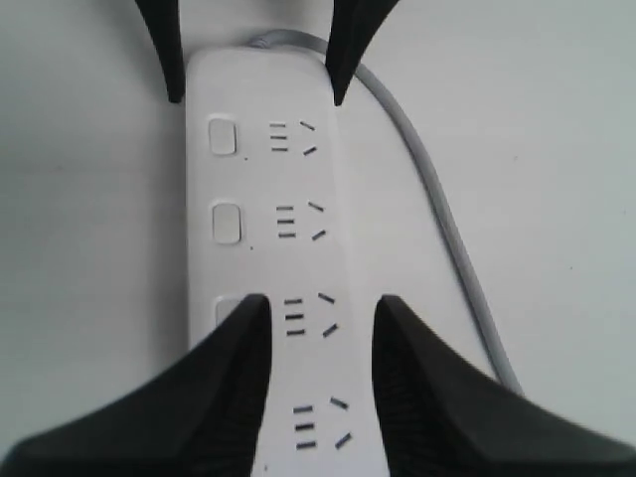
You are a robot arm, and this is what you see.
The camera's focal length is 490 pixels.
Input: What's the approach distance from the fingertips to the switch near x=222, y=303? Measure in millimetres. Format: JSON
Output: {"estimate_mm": 69}
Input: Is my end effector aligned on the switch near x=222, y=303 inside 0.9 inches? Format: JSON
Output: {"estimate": false}
